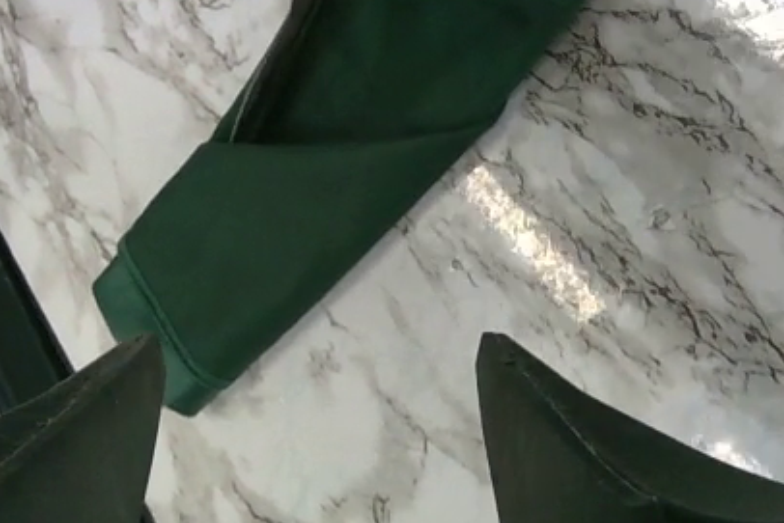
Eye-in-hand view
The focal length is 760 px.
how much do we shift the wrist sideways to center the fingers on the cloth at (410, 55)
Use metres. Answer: 0.027 right
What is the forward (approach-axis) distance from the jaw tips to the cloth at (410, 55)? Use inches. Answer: 4.9
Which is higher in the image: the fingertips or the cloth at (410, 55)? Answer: the cloth at (410, 55)
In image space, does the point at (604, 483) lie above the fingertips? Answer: no
